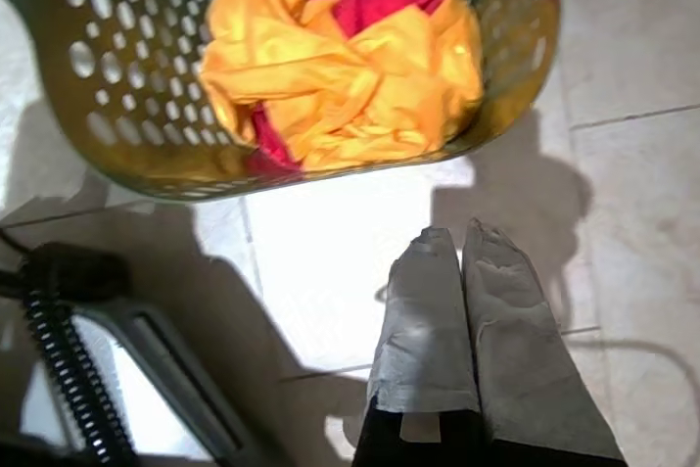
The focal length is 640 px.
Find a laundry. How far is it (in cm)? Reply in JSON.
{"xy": [341, 79], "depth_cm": 46.3}
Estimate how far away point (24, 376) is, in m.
0.41
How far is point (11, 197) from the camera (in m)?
0.66
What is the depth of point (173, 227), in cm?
66.0
